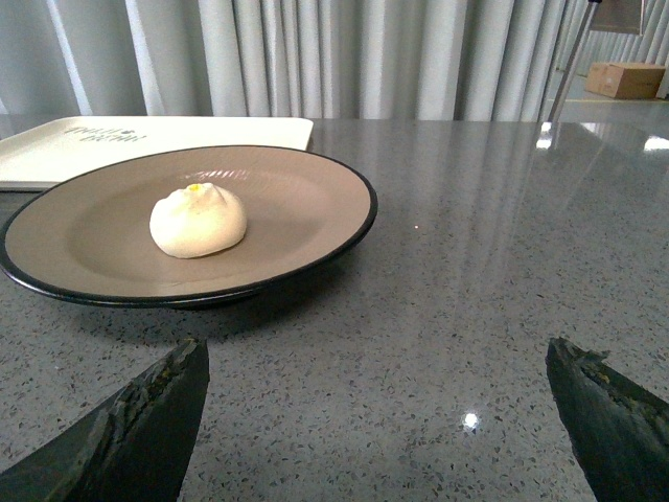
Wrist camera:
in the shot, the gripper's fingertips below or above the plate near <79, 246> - below
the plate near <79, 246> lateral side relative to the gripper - left
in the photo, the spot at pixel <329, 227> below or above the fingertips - above
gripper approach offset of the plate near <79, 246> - 140 millimeters
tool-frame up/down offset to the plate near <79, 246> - down 49 millimeters
